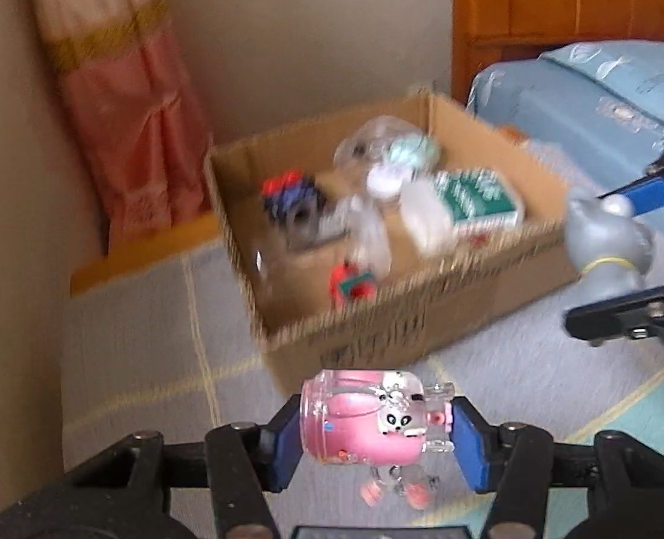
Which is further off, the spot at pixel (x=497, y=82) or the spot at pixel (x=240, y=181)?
the spot at pixel (x=497, y=82)
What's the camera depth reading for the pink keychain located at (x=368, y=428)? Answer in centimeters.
12.8cm
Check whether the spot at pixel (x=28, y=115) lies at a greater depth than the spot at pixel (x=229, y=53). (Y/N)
N
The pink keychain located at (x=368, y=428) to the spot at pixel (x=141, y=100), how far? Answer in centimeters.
74.8cm
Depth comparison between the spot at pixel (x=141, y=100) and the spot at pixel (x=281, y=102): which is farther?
the spot at pixel (x=281, y=102)
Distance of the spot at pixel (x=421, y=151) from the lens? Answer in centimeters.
43.3cm
